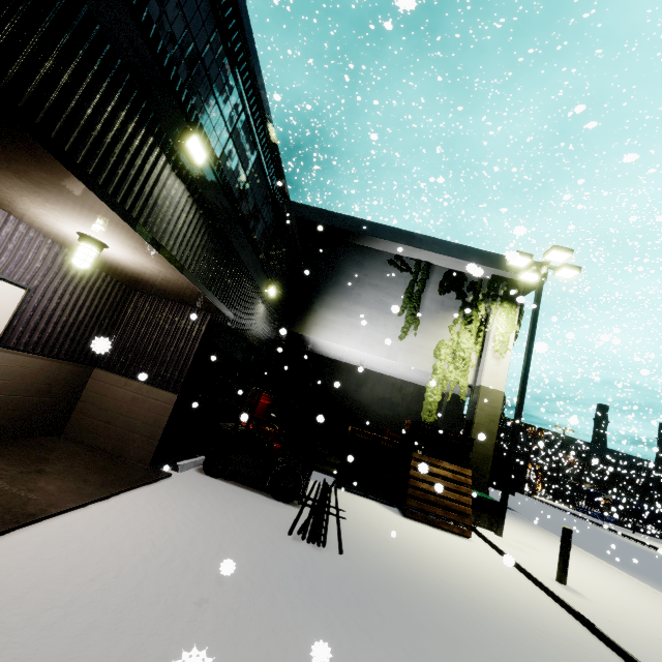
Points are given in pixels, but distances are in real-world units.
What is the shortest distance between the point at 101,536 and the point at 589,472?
10453cm

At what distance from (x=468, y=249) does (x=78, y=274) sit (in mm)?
13818

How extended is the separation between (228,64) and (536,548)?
14.8m

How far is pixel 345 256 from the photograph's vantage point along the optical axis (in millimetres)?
15680

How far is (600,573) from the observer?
32.1ft

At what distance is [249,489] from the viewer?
754cm

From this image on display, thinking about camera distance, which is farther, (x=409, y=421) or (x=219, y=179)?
(x=409, y=421)

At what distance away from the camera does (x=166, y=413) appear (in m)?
6.97

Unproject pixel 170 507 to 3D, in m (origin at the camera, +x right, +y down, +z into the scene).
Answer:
(-2.57, 2.81, 5.28)

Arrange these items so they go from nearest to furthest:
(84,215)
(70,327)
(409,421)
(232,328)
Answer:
(84,215) < (70,327) < (232,328) < (409,421)

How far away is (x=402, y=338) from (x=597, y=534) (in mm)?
22976

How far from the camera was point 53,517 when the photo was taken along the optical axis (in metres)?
3.94

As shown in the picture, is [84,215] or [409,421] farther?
[409,421]

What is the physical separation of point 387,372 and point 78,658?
16.0 meters

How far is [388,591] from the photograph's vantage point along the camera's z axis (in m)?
4.79

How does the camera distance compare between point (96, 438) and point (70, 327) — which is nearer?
point (70, 327)

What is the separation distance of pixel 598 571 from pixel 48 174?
1543 cm

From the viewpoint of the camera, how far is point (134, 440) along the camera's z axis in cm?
685

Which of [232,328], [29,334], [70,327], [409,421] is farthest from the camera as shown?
[409,421]

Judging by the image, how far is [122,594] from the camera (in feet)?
10.1

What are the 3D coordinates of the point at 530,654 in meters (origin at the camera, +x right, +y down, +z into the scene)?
(2.59, 4.21, 4.31)

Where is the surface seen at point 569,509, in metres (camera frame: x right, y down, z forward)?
(27.80, 20.80, 38.59)

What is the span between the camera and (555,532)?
1773 cm
